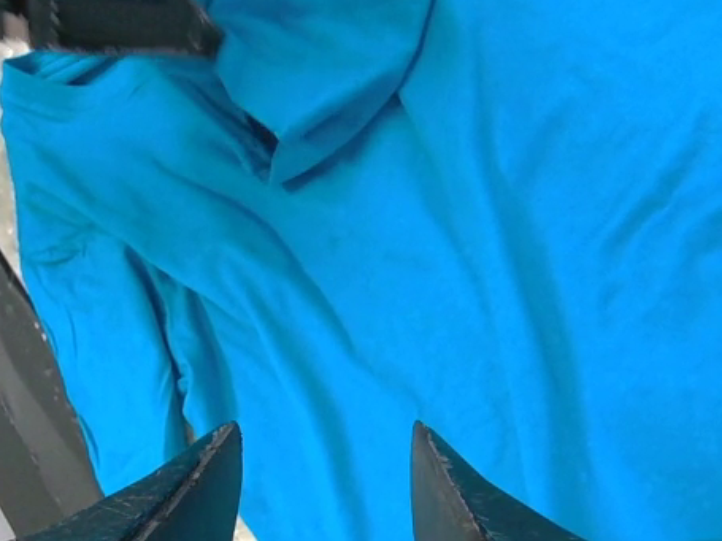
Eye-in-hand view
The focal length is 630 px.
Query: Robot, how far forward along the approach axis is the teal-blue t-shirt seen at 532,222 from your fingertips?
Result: 14.5 cm
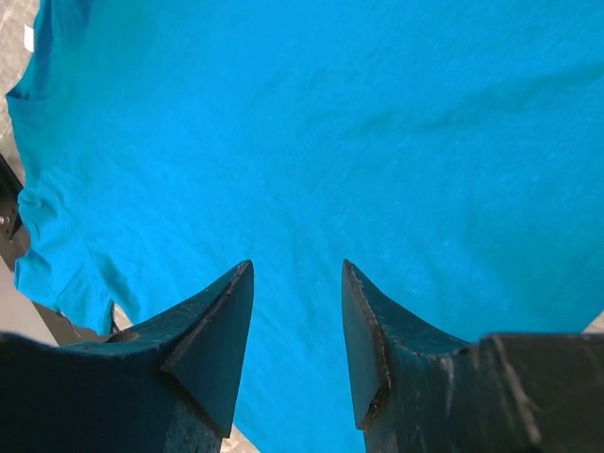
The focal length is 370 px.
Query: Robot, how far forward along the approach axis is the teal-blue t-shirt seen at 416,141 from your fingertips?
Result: 10.7 cm
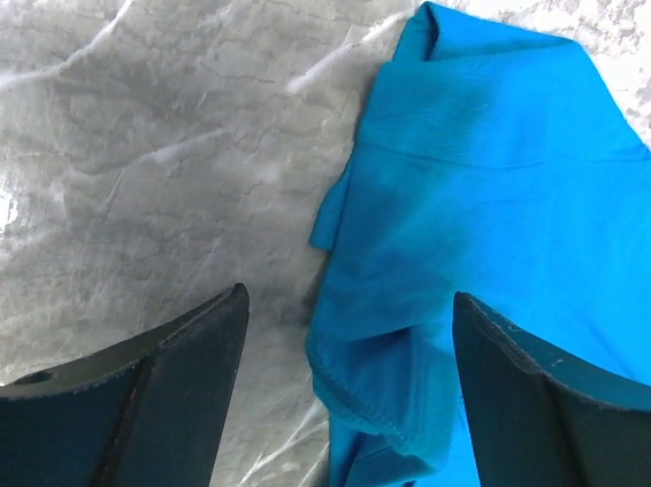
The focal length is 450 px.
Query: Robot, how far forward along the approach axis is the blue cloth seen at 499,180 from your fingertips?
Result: 3.8 cm
